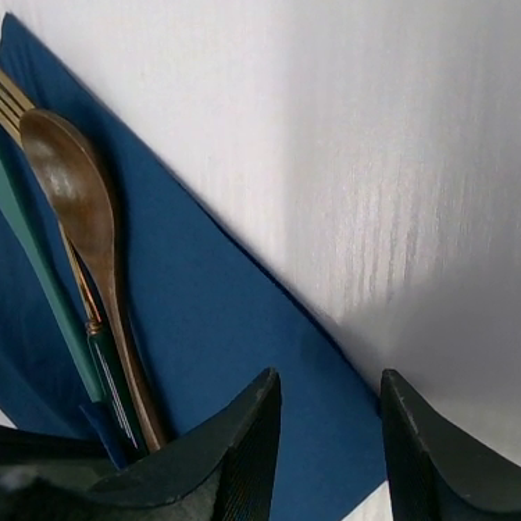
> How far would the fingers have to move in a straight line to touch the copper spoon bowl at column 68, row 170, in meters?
Roughly 0.105 meters
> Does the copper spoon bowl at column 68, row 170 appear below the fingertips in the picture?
No
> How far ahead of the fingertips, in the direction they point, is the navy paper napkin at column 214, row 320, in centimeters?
Roughly 3.1 centimeters
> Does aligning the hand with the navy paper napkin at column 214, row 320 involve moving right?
No
